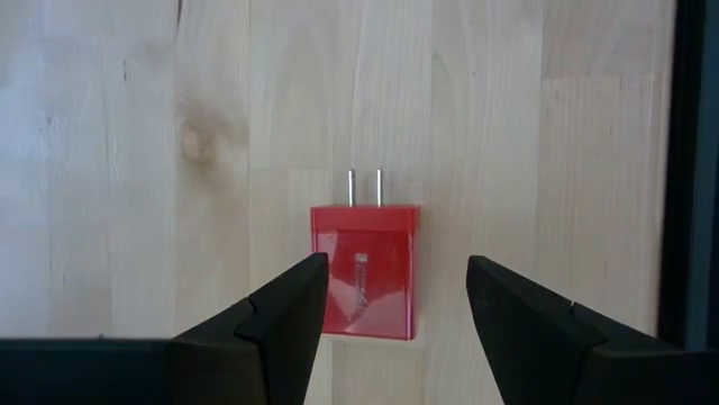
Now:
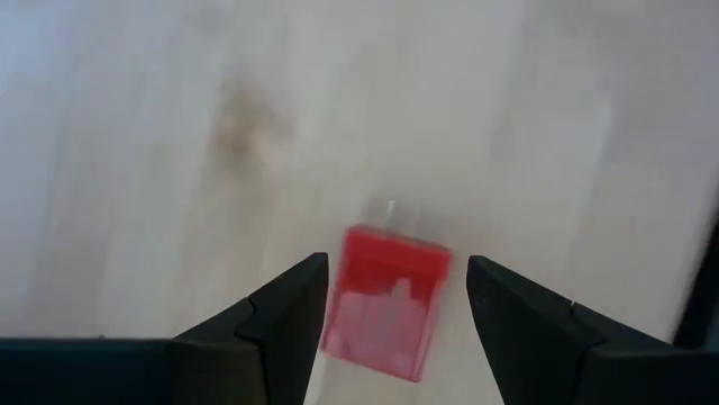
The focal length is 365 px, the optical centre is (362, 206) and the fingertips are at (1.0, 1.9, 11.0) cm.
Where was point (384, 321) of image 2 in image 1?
[362, 282]
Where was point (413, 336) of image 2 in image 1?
[398, 295]
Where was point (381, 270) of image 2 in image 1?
[353, 237]
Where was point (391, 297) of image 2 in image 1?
[367, 260]
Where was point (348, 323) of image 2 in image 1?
[334, 293]
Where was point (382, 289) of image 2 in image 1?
[357, 254]
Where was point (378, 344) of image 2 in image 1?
[364, 309]
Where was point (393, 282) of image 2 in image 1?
[367, 246]
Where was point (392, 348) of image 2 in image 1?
[379, 310]
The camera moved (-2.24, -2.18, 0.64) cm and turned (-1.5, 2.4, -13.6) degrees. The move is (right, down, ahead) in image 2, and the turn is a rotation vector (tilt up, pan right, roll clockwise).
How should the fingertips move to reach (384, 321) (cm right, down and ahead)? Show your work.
Match in image 1: (362, 282)
Lens distortion: small
With the camera's turn undone = (362, 282) rotated by (1.5, -2.4, 13.6) degrees = (330, 268)
Disparity in x = 330 − 384 = -54 px
Pixels from centre = 330 − 362 = -32 px
Depth = (focal length × move right − pixels from centre × move ahead) / disparity = (365 × (-2.24) − (-32) × 0.64) / (-54) = (-817.6 − (-20.48)) / (-54) = -797.12 / (-54) = 14.8 cm
Right of the camera = (x − centre x) × depth / focal length = (384 − 362) × 14.8 / 365 = 0.9 cm
Down from the camera = (y − centre y) × depth / focal length = (321 − 206) × 14.8 / 365 = 4.7 cm
Offset = (right, down, depth) − fingertips = (0.9, 4.7, 14.8) − (1.0, 1.9, 11.0) = (-0.1, 2.8, 3.8) cm
Between the fingers? no
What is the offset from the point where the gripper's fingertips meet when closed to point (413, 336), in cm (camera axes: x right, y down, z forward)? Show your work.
Match in image 1: (398, 295)
Lens distortion: small
With the camera's turn undone = (398, 295) rotated by (1.5, -2.4, 13.6) degrees = (362, 289)
Disparity in x = 362 − 413 = -51 px
Pixels from centre = 362 − 362 = 0 px
Depth = (focal length × move right − pixels from centre × move ahead) / disparity = (365 × (-2.24) − 0 × 0.64) / (-51) = (-817.6 − 0) / (-51) = -817.6 / (-51) = 16.0 cm
Right of the camera = (x − centre x) × depth / focal length = (413 − 362) × 16.0 / 365 = 2.2 cm
Down from the camera = (y − centre y) × depth / focal length = (336 − 206) × 16.0 / 365 = 5.7 cm
Offset = (right, down, depth) − fingertips = (2.2, 5.7, 16.0) − (1.0, 1.9, 11.0) = (1.2, 3.8, 5.0) cm
Between the fingers? no
